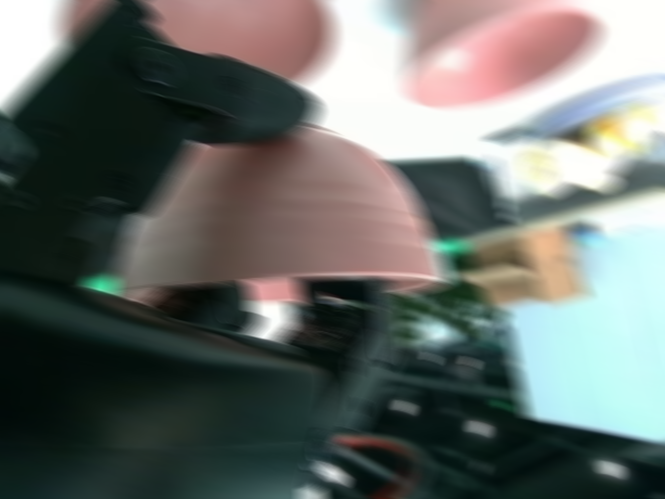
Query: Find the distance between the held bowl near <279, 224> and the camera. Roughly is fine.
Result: 105 millimeters
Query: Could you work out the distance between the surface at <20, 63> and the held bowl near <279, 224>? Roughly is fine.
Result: 280 millimeters
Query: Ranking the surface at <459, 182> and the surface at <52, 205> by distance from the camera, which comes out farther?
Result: The surface at <459, 182>
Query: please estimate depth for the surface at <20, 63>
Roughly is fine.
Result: 276 millimeters
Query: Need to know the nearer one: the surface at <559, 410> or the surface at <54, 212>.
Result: The surface at <54, 212>
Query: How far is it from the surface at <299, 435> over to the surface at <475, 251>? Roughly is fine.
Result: 1973 millimeters
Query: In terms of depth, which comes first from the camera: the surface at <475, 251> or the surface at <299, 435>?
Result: The surface at <299, 435>
